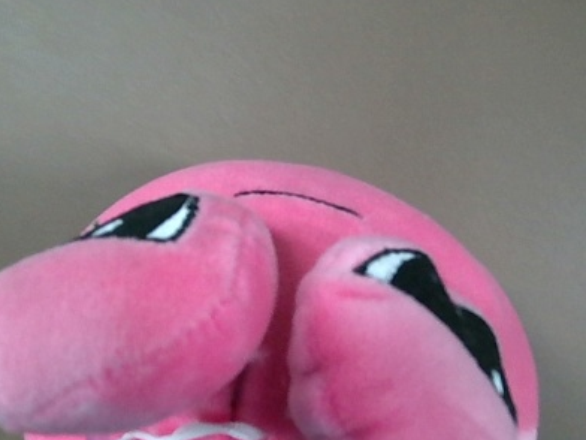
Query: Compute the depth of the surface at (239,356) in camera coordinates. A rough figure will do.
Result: The depth is 4 inches.
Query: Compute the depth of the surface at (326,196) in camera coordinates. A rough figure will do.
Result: The depth is 6 inches.
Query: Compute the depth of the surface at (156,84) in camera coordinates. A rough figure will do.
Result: The depth is 11 inches.
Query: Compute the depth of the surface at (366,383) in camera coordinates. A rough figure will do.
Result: The depth is 4 inches.
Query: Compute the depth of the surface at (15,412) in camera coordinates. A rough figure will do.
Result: The depth is 4 inches.
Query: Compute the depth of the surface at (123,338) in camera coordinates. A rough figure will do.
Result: The depth is 4 inches.
